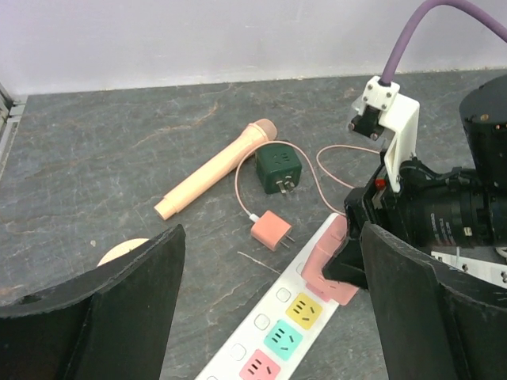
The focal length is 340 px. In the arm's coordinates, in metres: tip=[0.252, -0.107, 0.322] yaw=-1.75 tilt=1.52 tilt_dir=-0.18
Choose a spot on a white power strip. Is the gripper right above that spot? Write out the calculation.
White power strip: pixel (264, 348)
Going straight down, the gripper lands at: (257, 361)
Error right in the image ≈ 0.009 m
Error up in the image ≈ 0.014 m
Image right, in the arm's axes = (cos(yaw), sin(yaw)) = (cos(-1.75), sin(-1.75)) = (-0.178, -0.984)
Image up, in the arm's axes = (-sin(yaw), cos(yaw)) = (0.984, -0.178)
Move = error right * image right + error up * image up = 0.009 * (-0.178, -0.984) + 0.014 * (0.984, -0.178) = (0.012, -0.011) m
New position = tip + move = (0.252, -0.107) + (0.012, -0.011) = (0.264, -0.118) m
Length of the move = sqrt(0.012^2 + (-0.011)^2) = 0.016 m
Lined up (within 0.02 m)? 0.016 < 0.02, so yes
